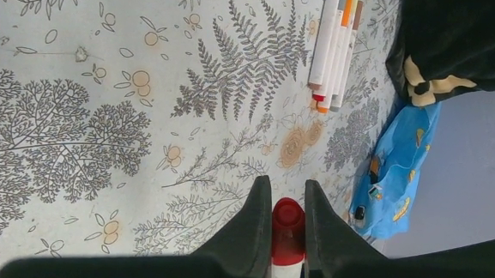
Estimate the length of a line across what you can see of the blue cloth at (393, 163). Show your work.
Physical span: about 23.2 cm
Endpoints: (374, 236), (409, 107)
Apparent span = sqrt((409 - 374)^2 + (236 - 107)^2) = 134 px
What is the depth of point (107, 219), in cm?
22.7
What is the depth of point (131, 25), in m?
0.202
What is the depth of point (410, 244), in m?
0.818
